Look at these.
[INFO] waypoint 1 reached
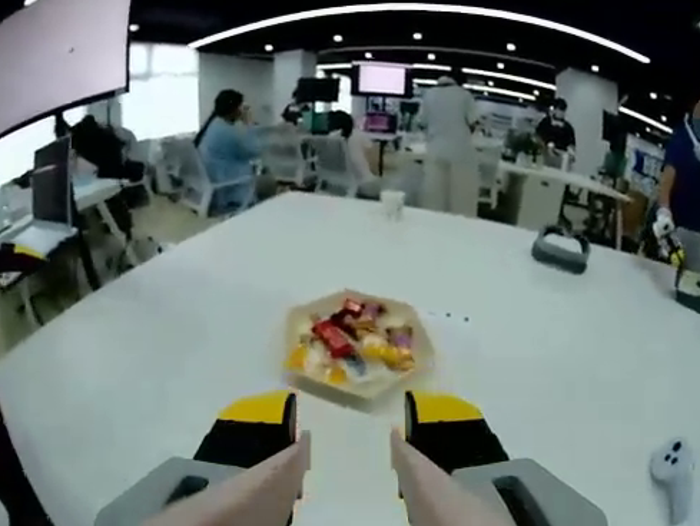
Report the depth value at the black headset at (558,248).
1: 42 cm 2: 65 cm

2: 65 cm

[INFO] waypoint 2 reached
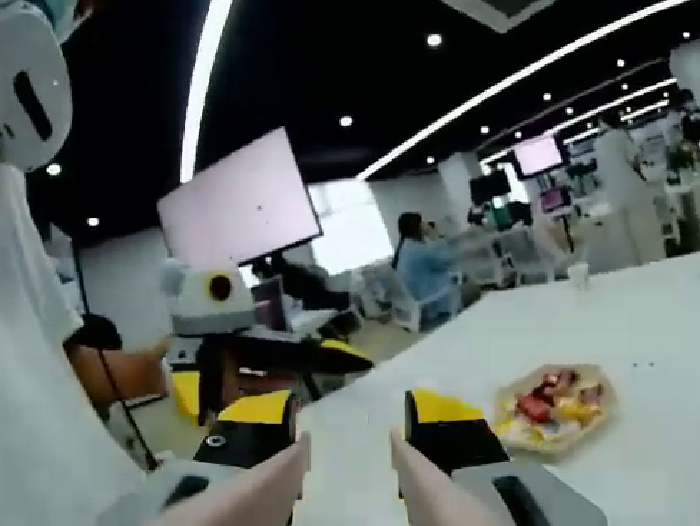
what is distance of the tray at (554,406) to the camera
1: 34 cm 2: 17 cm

1: 34 cm

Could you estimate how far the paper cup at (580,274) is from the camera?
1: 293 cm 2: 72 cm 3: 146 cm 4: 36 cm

2: 72 cm

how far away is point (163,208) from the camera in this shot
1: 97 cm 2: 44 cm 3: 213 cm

1: 97 cm

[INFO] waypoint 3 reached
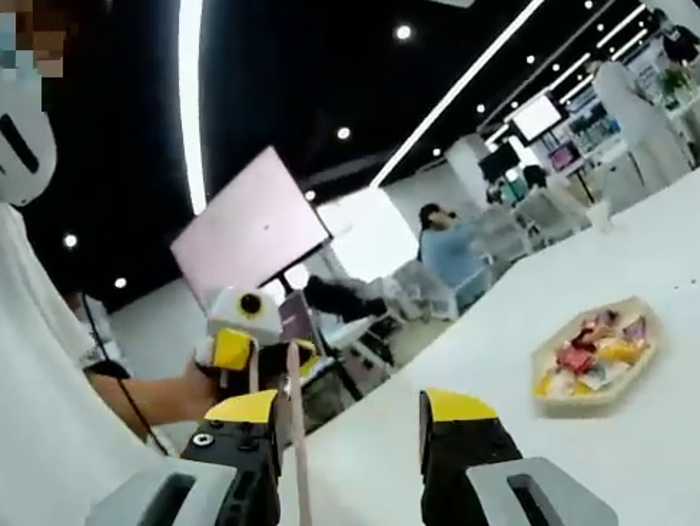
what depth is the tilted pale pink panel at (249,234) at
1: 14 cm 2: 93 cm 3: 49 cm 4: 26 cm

2: 93 cm

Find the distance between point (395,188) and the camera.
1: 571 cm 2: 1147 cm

1: 571 cm

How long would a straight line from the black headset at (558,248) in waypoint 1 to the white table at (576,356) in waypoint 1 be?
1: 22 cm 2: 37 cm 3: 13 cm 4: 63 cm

2: 37 cm

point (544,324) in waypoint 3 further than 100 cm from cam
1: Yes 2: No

2: No

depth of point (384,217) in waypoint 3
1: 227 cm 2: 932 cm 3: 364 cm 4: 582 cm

4: 582 cm

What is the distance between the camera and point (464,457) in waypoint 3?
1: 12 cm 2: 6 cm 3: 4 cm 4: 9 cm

2: 6 cm

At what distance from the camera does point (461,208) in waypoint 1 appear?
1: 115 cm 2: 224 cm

2: 224 cm

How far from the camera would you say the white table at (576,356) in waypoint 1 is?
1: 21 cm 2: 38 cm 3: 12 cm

2: 38 cm

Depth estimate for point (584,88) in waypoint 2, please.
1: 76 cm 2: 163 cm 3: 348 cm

3: 348 cm

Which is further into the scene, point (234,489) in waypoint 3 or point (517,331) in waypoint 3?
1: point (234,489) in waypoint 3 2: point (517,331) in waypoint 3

2: point (517,331) in waypoint 3

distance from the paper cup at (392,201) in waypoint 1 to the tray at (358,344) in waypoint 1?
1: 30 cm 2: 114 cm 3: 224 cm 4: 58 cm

4: 58 cm

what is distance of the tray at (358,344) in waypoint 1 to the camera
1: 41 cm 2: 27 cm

1: 41 cm

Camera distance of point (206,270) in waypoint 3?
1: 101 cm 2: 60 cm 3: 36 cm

1: 101 cm

